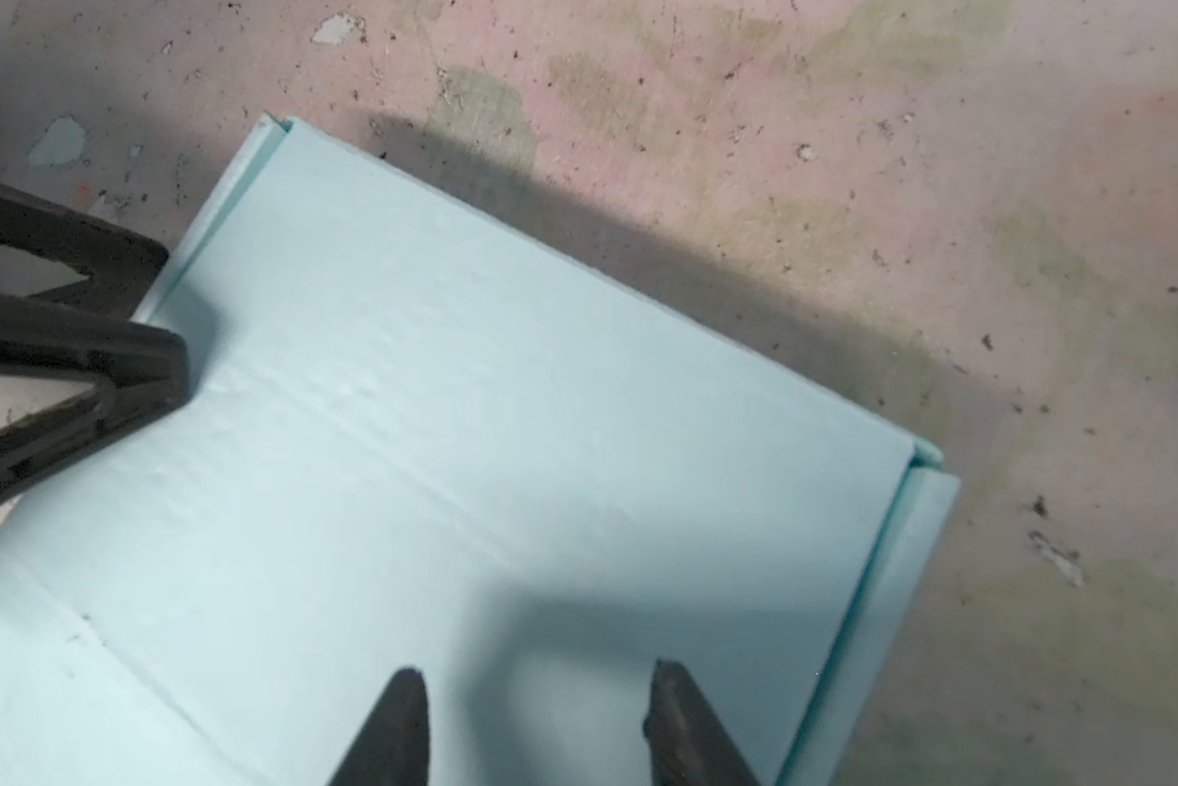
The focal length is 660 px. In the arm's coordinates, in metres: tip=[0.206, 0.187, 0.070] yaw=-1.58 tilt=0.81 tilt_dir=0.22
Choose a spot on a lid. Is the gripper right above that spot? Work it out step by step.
Lid: at (438, 468)
Where the gripper would land: (542, 682)
Offset right in the picture ≈ -0.018 m
Offset up in the picture ≈ 0.032 m
Picture right, in the arm's axes = (cos(yaw), sin(yaw)) = (cos(-1.58), sin(-1.58)) = (-0.009, -1.000)
Picture up, in the arm's axes = (-sin(yaw), cos(yaw)) = (1.000, -0.009)
Move = offset right × picture right + offset up × picture up = -0.018 × (-0.009, -1.000) + 0.032 × (1.000, -0.009) = (0.032, 0.018) m
Goal = tip + move = (0.206, 0.187) + (0.032, 0.018) = (0.238, 0.205) m
Length of the move = √(0.032² + 0.018²) = 0.037 m
Lined up (within 0.02 m)? 0.037 ≥ 0.02, so no
